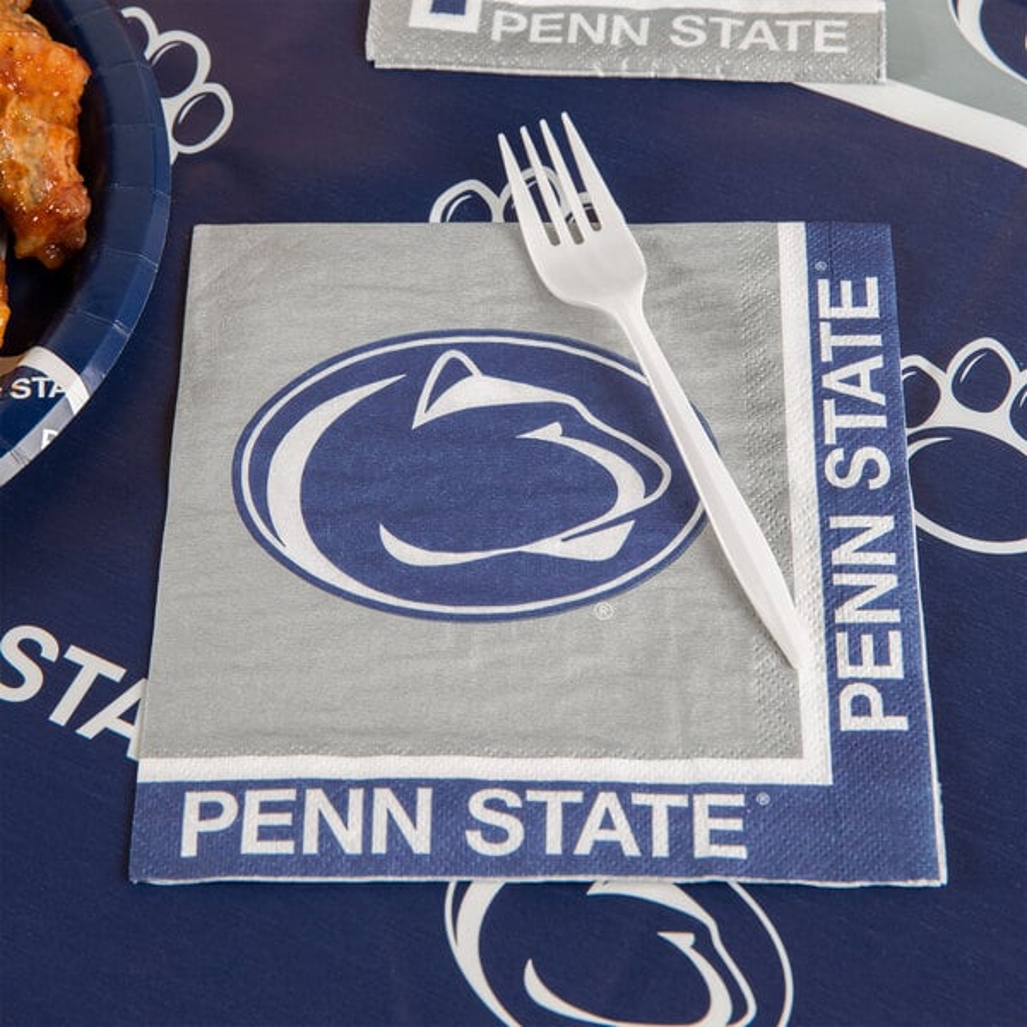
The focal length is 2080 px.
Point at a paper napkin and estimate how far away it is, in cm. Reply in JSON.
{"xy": [529, 567], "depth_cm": 44.6}
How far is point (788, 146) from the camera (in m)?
0.51
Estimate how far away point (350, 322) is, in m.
0.48
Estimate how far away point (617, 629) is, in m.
0.44
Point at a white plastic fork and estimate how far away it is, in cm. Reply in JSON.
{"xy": [618, 295], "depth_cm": 47.8}
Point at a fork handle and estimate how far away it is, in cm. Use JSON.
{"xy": [721, 495], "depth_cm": 44.7}
